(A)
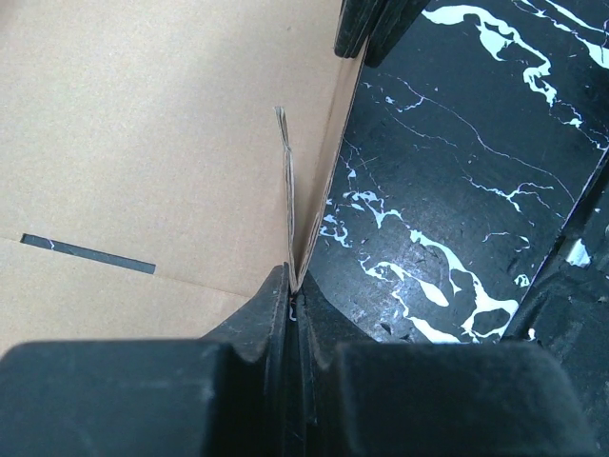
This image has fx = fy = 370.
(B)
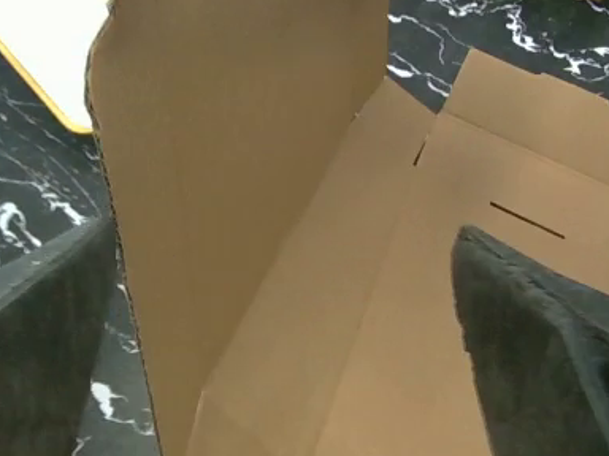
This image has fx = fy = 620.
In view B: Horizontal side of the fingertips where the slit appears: right
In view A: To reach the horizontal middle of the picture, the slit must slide right.
